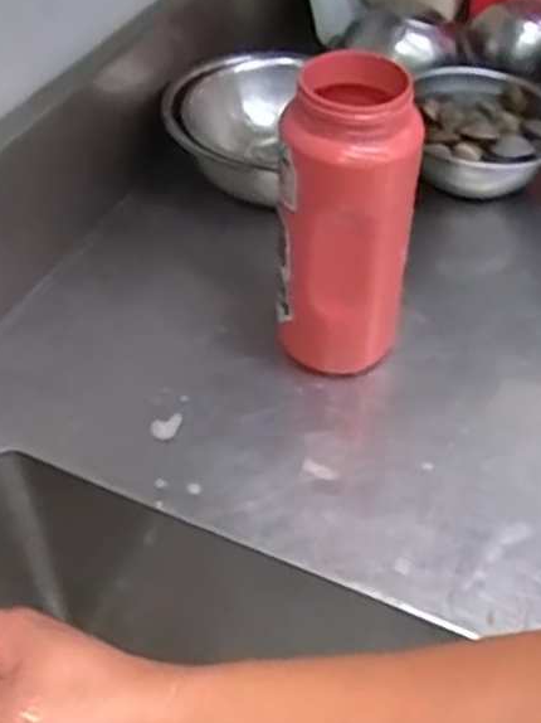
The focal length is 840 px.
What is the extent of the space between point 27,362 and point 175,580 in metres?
0.230

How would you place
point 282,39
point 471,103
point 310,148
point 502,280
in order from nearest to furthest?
point 310,148 < point 502,280 < point 471,103 < point 282,39

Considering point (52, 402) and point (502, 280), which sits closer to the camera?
point (52, 402)

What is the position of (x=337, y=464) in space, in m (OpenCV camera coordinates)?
(0.053, 0.080, 0.665)

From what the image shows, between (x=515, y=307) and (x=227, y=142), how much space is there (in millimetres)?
334

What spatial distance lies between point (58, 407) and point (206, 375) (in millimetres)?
123

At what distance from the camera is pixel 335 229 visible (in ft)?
1.968

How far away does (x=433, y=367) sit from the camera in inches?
29.04

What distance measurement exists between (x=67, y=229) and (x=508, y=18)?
1.875 feet

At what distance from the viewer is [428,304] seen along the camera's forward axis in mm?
792

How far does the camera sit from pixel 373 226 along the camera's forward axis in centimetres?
59.5

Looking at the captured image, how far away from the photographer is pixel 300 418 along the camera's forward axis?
69.4 centimetres

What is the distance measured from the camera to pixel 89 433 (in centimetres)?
67.3

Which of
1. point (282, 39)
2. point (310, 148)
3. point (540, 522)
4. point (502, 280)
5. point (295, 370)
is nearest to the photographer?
point (310, 148)

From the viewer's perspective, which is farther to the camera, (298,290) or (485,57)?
(485,57)

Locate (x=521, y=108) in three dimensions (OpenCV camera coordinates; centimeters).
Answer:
(27.5, -27.6, 90.0)

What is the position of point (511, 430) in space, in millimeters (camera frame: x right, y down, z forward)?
(202, 58, 704)

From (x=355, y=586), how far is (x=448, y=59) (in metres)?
0.629

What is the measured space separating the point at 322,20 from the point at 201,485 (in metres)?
0.661

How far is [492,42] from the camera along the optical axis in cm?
99.8

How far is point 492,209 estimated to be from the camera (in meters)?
0.870

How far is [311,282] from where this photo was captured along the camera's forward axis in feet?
2.152
